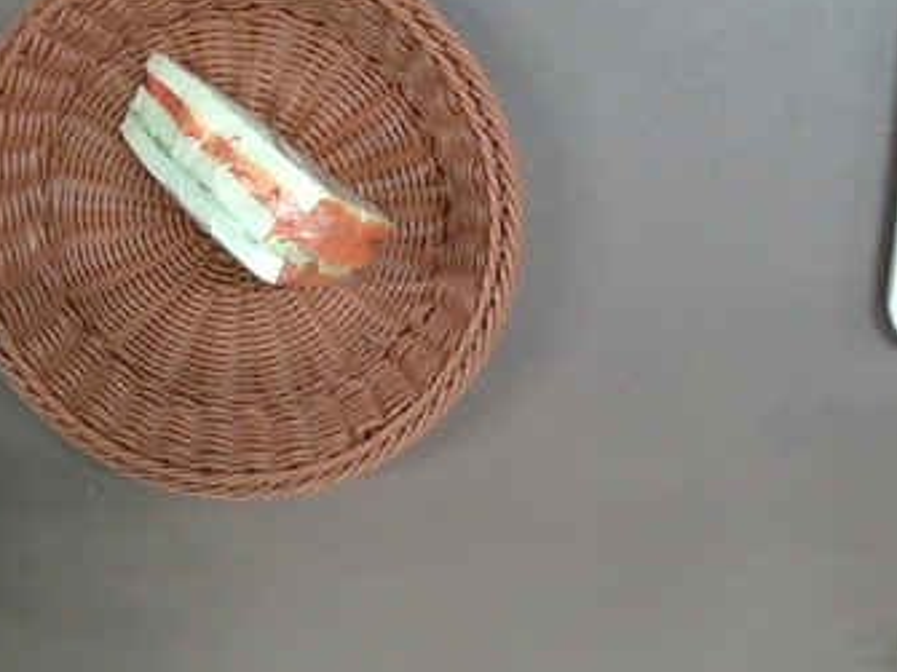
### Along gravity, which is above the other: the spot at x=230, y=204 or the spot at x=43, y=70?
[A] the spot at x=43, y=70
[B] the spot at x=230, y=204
B

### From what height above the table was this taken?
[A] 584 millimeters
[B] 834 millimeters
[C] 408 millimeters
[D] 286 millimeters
A

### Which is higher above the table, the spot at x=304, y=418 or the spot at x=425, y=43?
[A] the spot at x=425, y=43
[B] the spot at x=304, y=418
A

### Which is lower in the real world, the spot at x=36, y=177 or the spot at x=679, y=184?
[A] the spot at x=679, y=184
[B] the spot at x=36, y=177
A

